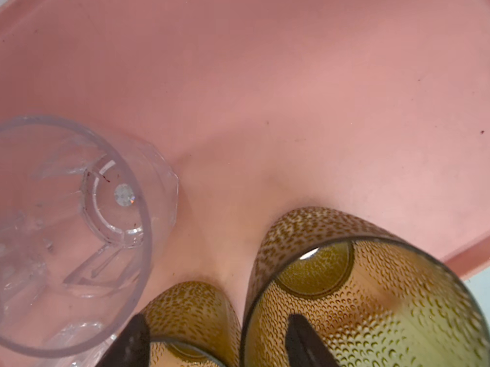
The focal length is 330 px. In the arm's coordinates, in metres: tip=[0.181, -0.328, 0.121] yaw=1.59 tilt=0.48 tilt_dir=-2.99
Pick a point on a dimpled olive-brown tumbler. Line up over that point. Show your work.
Dimpled olive-brown tumbler: pixel (196, 324)
Spot straight below the gripper: (228, 239)
Error right in the image ≈ -0.011 m
Error up in the image ≈ -0.019 m
Image right, in the arm's axes = (cos(yaw), sin(yaw)) = (cos(1.59), sin(1.59)) = (-0.019, 1.000)
Image up, in the arm's axes = (-sin(yaw), cos(yaw)) = (-1.000, -0.019)
Move = error right × image right + error up × image up = -0.011 × (-0.019, 1.000) + (-0.019) × (-1.000, -0.019) = (0.019, -0.011) m
New position = tip + move = (0.181, -0.328) + (0.019, -0.011) = (0.200, -0.339) m
Distance to move = √(0.019² + (-0.011)²) = 0.022 m
Already lined up (within 0.02 m)? 0.022 ≥ 0.02, so no
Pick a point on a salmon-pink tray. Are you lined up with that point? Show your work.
Salmon-pink tray: pixel (287, 20)
Spot straight below the gripper: (228, 239)
Error right in the image ≈ 0.036 m
Error up in the image ≈ 0.122 m
Image right, in the arm's axes = (cos(yaw), sin(yaw)) = (cos(1.59), sin(1.59)) = (-0.019, 1.000)
Image up, in the arm's axes = (-sin(yaw), cos(yaw)) = (-1.000, -0.019)
Move = error right × image right + error up × image up = 0.036 × (-0.019, 1.000) + 0.122 × (-1.000, -0.019) = (-0.123, 0.034) m
New position = tip + move = (0.181, -0.328) + (-0.123, 0.034) = (0.058, -0.294) m
Distance to move = √((-0.123)² + 0.034²) = 0.128 m
Lined up (within 0.02 m)? 0.128 ≥ 0.02, so no
